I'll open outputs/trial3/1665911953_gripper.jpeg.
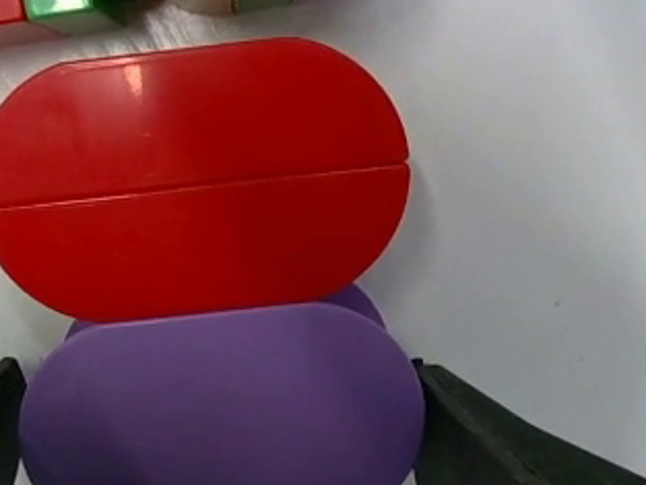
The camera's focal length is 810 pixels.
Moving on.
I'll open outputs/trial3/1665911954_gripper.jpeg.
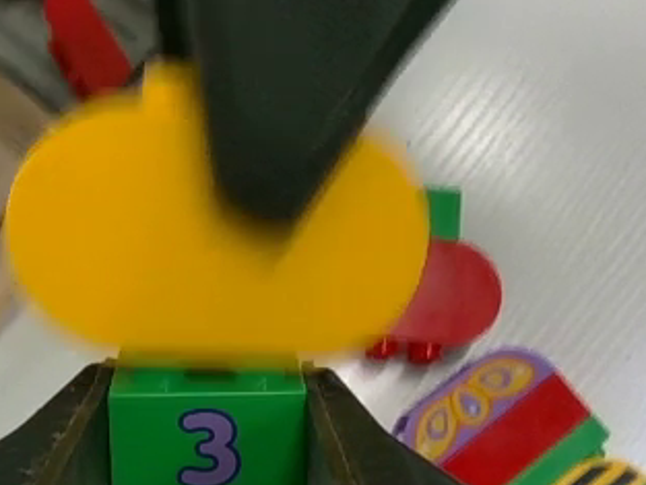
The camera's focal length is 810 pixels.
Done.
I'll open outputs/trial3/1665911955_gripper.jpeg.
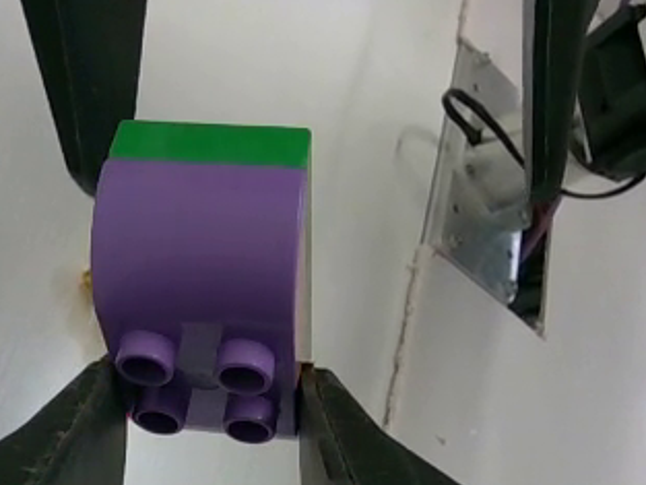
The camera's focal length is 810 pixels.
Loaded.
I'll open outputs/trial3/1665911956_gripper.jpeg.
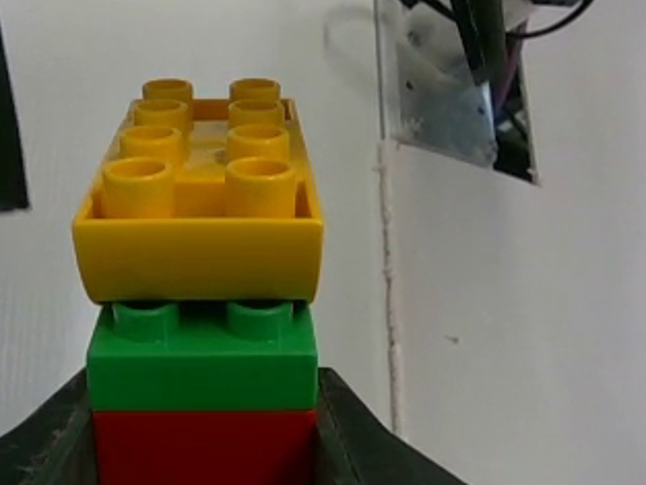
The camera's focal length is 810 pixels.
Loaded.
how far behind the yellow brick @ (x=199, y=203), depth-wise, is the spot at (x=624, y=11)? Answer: Around 604 mm.
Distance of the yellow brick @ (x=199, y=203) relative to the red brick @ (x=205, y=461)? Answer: Around 38 mm.
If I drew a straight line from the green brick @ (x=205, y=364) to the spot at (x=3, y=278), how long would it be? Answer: Around 268 mm.
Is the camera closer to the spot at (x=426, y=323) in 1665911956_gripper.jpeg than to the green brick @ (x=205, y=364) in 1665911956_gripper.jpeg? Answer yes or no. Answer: No.
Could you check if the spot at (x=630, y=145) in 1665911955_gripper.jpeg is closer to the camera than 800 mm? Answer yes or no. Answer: Yes.
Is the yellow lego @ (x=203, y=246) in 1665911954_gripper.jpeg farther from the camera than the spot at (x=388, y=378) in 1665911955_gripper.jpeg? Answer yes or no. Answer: No.
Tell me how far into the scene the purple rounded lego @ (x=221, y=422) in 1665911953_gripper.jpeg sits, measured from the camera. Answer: Around 116 mm.
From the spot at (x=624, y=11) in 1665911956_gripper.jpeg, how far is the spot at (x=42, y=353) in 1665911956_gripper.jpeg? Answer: Around 578 mm.
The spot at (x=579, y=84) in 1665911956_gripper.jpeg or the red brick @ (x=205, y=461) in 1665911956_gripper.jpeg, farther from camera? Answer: The spot at (x=579, y=84) in 1665911956_gripper.jpeg.
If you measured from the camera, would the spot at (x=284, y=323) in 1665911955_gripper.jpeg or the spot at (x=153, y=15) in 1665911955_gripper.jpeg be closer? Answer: The spot at (x=284, y=323) in 1665911955_gripper.jpeg.
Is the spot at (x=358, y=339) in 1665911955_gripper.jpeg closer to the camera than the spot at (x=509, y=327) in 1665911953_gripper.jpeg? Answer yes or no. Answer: No.
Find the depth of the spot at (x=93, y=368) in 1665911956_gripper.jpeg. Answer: Around 107 mm.
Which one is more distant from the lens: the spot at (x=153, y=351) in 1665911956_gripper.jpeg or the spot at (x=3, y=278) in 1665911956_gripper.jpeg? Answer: The spot at (x=3, y=278) in 1665911956_gripper.jpeg.
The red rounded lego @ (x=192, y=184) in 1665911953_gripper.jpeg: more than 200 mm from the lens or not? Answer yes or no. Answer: No.
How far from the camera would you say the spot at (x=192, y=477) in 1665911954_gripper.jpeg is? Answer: Around 127 mm.
